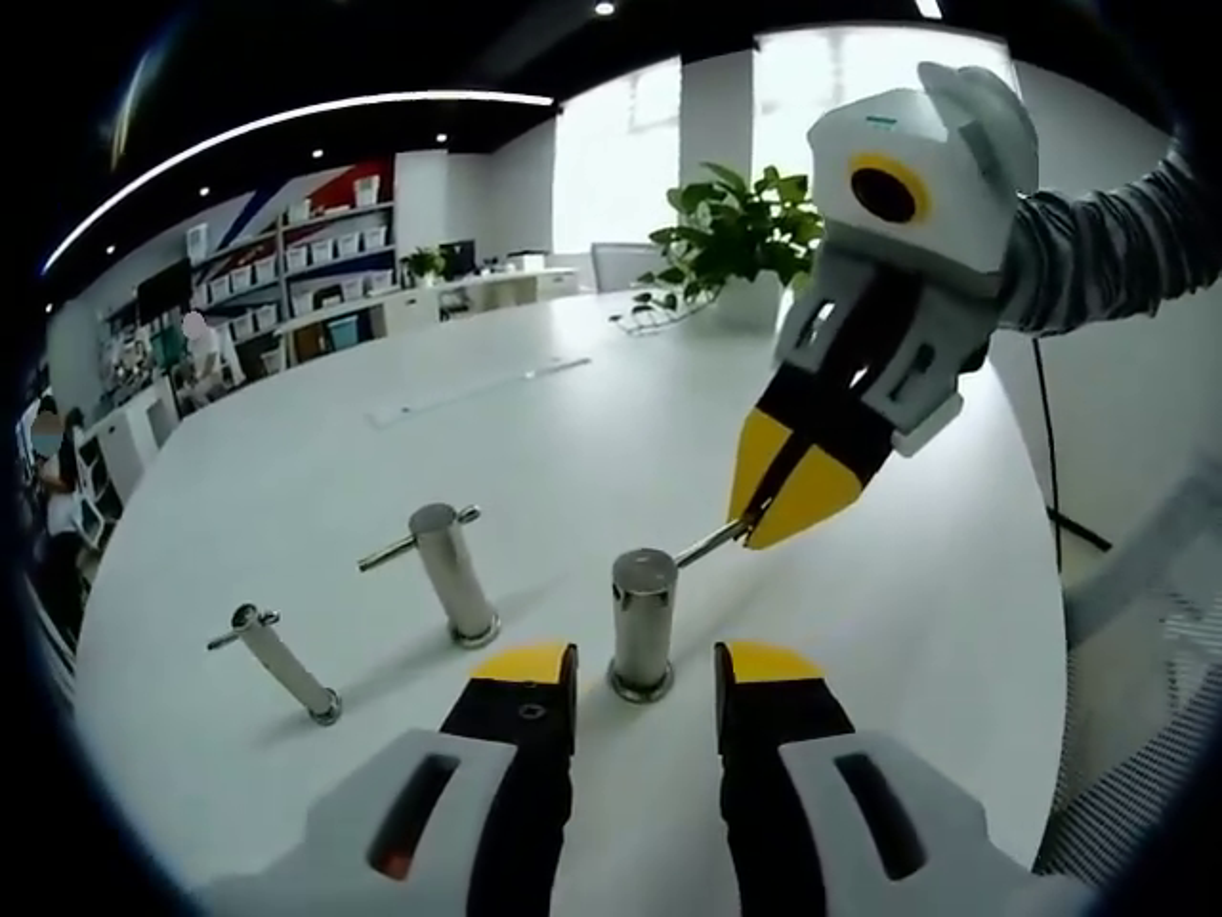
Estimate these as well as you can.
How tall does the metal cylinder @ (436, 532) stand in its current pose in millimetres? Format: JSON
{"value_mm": 65}

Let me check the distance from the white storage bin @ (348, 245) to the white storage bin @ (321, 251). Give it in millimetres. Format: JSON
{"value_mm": 356}

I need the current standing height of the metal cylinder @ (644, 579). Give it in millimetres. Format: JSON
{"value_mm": 64}

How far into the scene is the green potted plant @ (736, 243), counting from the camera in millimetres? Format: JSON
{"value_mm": 658}

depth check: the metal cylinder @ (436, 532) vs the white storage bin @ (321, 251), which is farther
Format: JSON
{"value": "white storage bin"}

